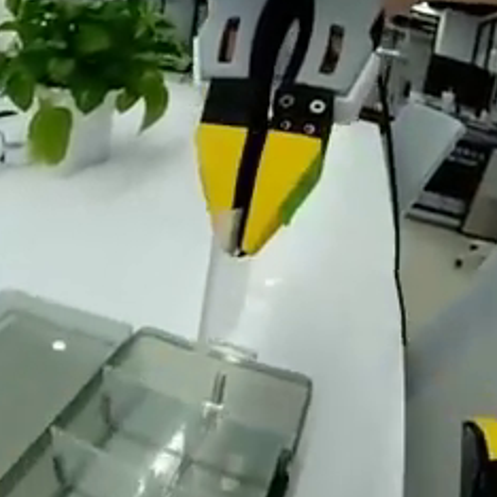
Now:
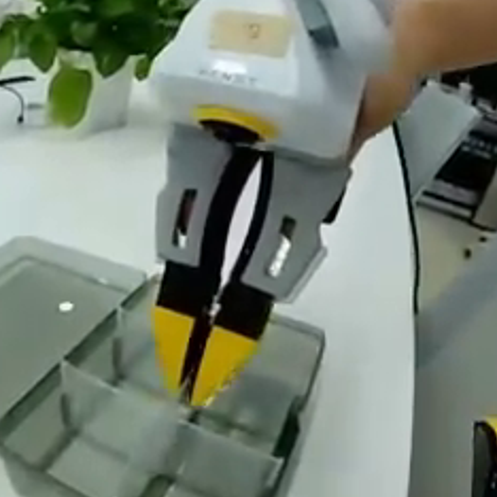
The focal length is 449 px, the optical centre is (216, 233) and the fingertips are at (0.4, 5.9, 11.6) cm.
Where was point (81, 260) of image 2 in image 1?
[66, 313]
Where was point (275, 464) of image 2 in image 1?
out of view
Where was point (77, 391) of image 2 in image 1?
[68, 453]
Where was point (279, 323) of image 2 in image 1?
[266, 373]
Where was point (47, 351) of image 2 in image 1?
[38, 414]
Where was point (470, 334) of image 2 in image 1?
[460, 367]
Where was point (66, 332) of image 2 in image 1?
[55, 390]
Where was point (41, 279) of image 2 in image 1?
[27, 334]
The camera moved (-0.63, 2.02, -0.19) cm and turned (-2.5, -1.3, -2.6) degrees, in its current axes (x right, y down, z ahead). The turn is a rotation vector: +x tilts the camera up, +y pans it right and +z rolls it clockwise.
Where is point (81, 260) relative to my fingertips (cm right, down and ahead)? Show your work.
In image 1: (66, 313)
Lens distortion: too large to triangulate
Depth ≈ 31.4 cm
Right of the camera ≈ -9.7 cm
Down from the camera ≈ 2.0 cm
From the fingertips = (right, down, depth) − fingertips = (-9.7, 2.0, 31.4) − (0.4, 5.9, 11.6) = (-10.1, -3.9, 19.8) cm
Between the fingers? no
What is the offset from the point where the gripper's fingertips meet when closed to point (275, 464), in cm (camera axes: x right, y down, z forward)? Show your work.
In image 1: out of view, so can't triangulate
Depth ≈ 17.1 cm
Right of the camera ≈ 2.5 cm
Down from the camera ≈ 9.8 cm
From the fingertips = (right, down, depth) − fingertips = (2.5, 9.8, 17.1) − (0.4, 5.9, 11.6) = (2.1, 3.9, 5.5) cm
Between the fingers? no
